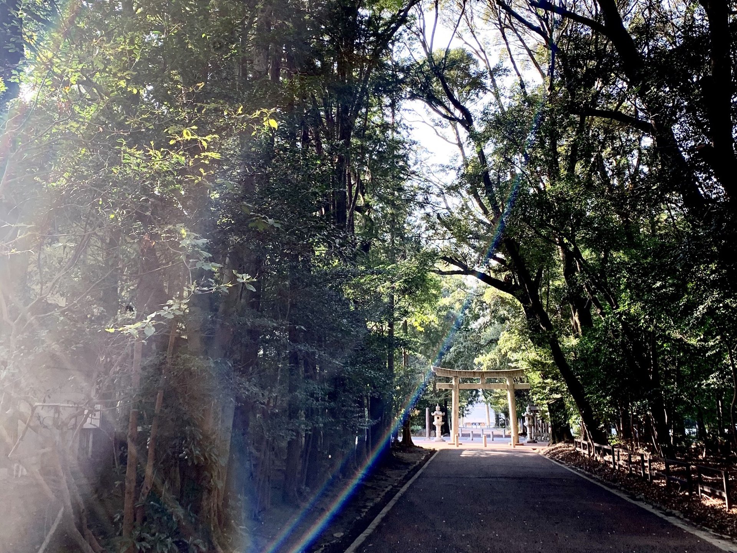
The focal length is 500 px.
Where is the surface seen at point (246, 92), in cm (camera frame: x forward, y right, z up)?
(545, -134, 202)

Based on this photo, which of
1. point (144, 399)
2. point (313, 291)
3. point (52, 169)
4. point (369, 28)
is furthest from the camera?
point (369, 28)

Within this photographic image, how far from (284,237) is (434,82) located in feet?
36.8

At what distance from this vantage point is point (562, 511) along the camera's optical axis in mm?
8297

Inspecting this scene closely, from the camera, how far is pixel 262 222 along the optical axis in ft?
15.1

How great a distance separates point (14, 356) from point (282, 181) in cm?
315

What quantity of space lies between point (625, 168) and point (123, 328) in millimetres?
9980

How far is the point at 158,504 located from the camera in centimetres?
454

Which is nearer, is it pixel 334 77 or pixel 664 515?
pixel 664 515

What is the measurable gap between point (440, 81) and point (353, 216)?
489cm

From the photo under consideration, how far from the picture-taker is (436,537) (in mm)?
6523

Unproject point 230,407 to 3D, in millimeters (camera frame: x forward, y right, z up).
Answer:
(5258, -1464, -1386)

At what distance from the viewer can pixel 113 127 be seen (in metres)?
3.87

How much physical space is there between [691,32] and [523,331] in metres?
10.5

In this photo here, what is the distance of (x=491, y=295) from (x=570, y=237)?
11530 millimetres

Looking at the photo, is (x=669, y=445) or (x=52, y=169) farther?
(x=669, y=445)

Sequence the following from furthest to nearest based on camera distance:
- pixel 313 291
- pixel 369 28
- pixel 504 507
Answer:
pixel 369 28
pixel 504 507
pixel 313 291

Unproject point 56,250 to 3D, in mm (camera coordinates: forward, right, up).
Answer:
(5320, -3351, 278)

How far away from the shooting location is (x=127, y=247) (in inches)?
193

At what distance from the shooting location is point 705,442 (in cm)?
1277

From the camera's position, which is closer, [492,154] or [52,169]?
[52,169]

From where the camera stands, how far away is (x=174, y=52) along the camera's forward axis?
468 centimetres

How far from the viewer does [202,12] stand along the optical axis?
4953mm
